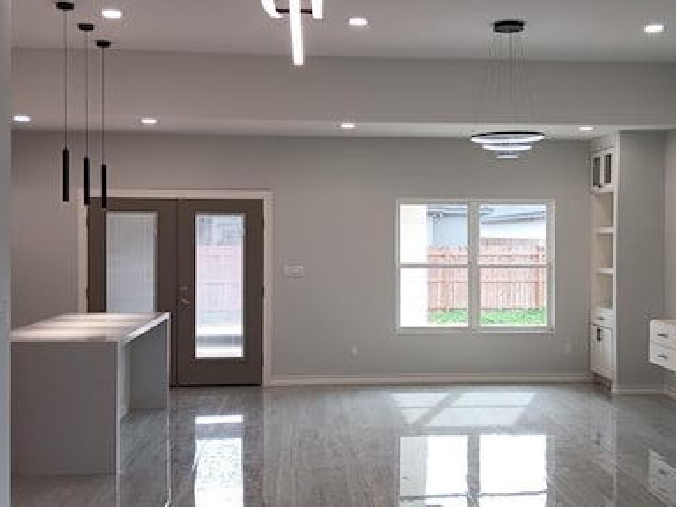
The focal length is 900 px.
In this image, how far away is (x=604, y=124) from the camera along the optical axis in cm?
813

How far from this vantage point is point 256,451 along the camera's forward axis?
640 cm

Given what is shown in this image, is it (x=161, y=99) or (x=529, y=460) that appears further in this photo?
(x=161, y=99)

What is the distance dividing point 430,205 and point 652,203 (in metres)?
2.28

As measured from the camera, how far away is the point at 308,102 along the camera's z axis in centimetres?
803

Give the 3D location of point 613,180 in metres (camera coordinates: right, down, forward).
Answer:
(2.73, -0.72, 8.76)

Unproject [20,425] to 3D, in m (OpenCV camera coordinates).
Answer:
(-1.99, 1.08, 5.83)

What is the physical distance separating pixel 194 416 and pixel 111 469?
1.89 meters

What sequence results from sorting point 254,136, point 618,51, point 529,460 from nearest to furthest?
point 529,460, point 618,51, point 254,136

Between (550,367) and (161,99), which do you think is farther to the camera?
(550,367)

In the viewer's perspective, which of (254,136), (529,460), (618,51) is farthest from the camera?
(254,136)

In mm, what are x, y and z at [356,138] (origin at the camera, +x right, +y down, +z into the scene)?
(194, -1191, 9322)

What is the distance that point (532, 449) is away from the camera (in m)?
6.32

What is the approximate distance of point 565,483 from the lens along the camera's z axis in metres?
5.43

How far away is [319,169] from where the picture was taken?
9349 mm

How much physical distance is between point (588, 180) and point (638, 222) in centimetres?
96

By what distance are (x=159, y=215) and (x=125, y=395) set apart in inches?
87.0

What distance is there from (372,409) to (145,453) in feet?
7.45

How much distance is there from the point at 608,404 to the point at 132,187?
5.10m

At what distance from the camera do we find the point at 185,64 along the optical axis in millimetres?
7929

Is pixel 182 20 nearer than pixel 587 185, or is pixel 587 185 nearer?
pixel 182 20

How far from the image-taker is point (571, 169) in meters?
9.42

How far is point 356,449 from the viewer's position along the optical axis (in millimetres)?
6413
